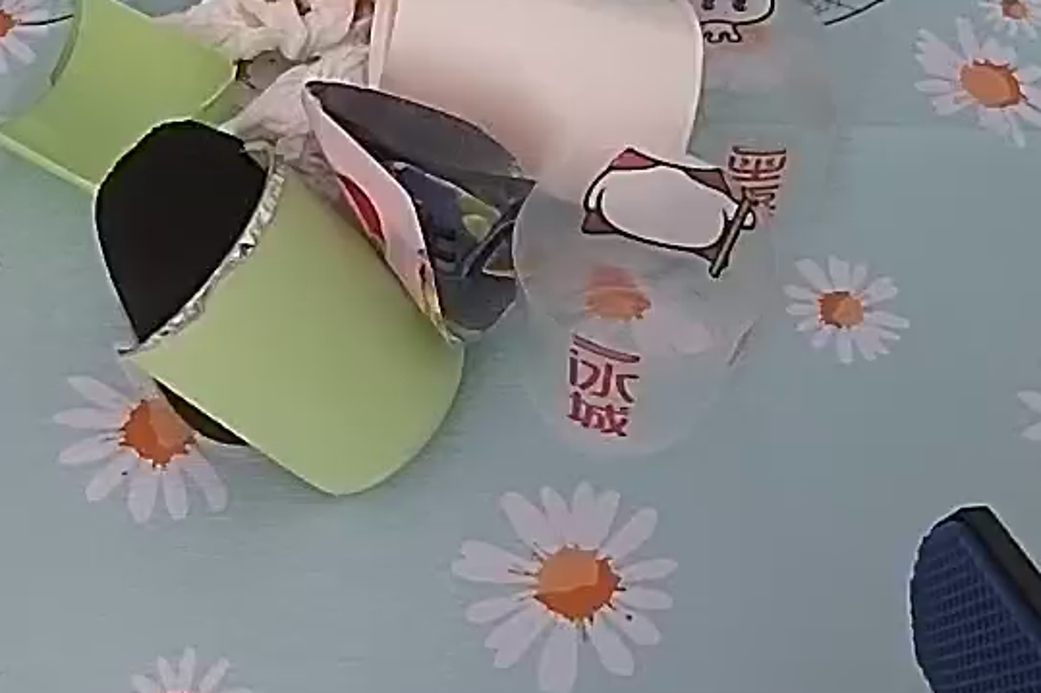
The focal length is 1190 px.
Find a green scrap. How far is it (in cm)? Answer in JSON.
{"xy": [103, 99], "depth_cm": 42.9}
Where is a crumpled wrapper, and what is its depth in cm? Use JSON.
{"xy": [422, 215], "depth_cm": 30.6}
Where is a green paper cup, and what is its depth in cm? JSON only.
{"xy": [306, 360], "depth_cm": 30.8}
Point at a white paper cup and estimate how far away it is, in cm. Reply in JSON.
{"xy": [547, 80], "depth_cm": 34.5}
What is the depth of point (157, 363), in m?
0.302
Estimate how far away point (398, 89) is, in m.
0.339
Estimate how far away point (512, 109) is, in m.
0.346
